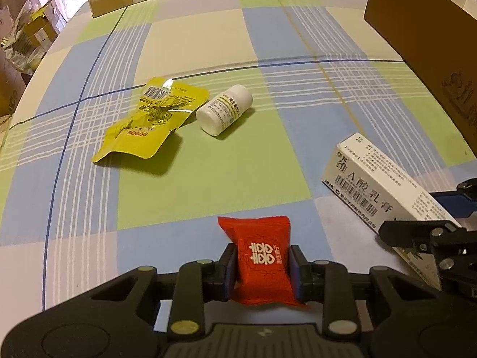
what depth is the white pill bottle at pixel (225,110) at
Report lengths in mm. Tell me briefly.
Its depth is about 207 millimeters.
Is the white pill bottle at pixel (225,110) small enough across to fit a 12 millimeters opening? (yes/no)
No.
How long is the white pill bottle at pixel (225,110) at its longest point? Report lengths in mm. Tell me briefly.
Roughly 51 millimeters.
